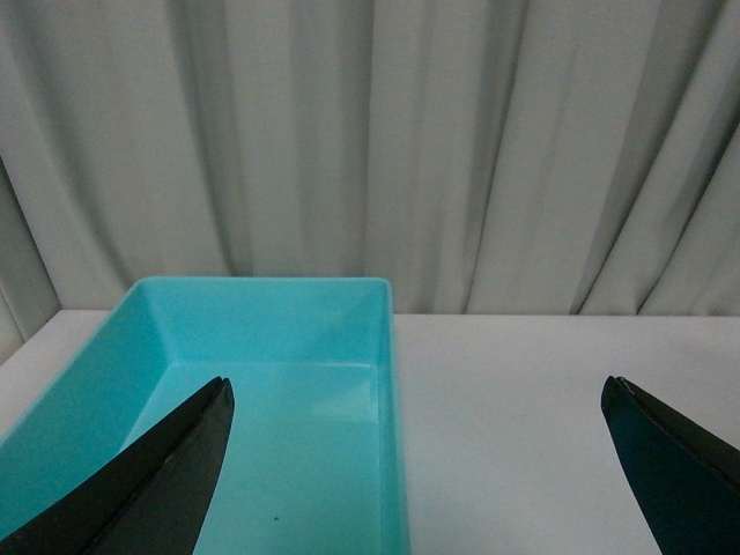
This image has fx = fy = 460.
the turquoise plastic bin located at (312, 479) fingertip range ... 310 millimetres
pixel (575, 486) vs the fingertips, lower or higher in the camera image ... lower
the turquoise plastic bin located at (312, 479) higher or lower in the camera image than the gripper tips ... lower
